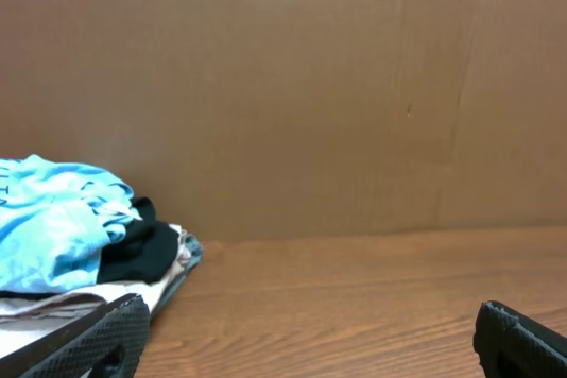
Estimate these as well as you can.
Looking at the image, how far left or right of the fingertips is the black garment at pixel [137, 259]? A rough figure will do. 8 inches left
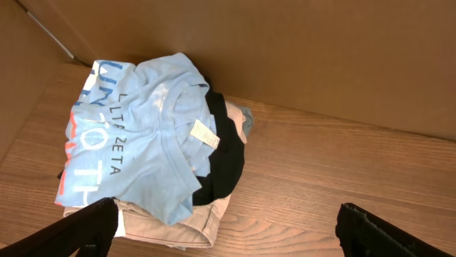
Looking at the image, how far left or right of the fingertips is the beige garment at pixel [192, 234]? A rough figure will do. 2 inches left
